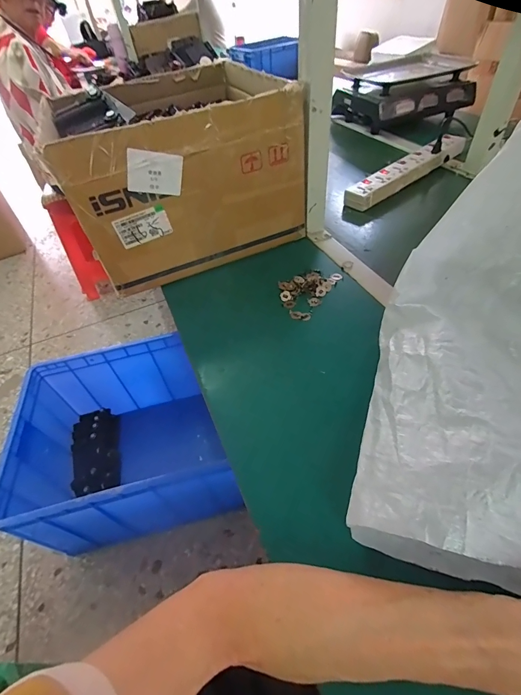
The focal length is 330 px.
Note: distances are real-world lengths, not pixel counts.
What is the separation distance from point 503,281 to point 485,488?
298 mm

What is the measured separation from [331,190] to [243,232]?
1.111 ft

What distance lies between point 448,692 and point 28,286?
103.20 inches

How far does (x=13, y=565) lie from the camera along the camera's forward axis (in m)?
1.025

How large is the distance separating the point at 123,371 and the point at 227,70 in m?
0.925

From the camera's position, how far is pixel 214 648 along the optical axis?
0.235 metres

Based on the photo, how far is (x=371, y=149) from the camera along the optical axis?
3.650 ft

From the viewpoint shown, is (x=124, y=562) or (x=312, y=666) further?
(x=124, y=562)

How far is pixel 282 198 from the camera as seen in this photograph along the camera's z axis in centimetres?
59.0

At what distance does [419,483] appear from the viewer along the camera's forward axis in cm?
26.2

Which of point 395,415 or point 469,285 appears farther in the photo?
point 469,285

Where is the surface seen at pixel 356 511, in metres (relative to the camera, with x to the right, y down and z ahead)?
(0.080, 0.137, 0.279)

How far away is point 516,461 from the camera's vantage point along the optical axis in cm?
24.8

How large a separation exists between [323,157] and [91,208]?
0.387 m

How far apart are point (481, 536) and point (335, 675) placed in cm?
13.8

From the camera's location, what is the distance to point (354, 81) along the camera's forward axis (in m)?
1.084

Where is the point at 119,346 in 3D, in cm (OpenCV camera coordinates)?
(-46.5, -0.2, 109.7)

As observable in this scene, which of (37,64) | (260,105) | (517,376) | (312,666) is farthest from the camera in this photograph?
(37,64)

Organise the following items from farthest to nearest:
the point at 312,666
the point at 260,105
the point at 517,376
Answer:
the point at 260,105 → the point at 517,376 → the point at 312,666

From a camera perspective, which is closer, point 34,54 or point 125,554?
point 125,554

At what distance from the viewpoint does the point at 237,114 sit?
471 mm

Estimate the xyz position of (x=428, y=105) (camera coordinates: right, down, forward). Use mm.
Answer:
(500, -718, 990)

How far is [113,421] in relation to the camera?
1311 millimetres
